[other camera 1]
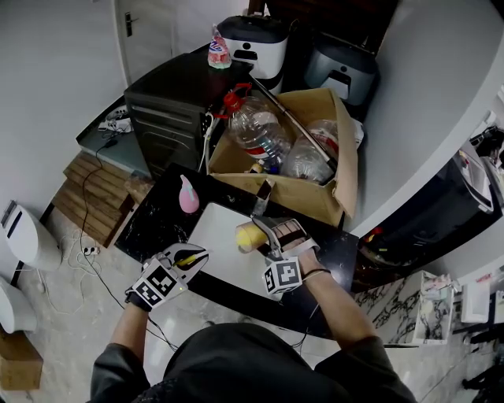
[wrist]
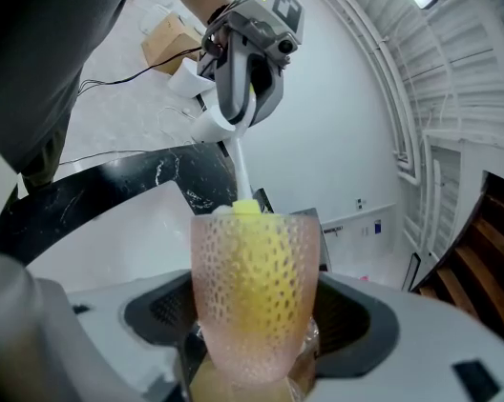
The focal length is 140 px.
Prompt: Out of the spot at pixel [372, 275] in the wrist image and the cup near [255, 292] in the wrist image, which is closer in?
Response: the cup near [255, 292] in the wrist image

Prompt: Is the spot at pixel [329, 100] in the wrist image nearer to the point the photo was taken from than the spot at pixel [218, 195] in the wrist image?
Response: No.

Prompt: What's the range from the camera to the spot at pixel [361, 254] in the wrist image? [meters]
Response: I'd say 2.23 m.

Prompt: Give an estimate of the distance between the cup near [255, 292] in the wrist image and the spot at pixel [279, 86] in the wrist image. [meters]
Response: Approximately 0.22 m.

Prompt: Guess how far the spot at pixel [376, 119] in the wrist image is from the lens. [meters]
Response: Somewhere near 1.41 m.

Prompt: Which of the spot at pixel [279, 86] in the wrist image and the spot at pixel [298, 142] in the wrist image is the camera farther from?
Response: That would be the spot at pixel [298, 142] in the wrist image.

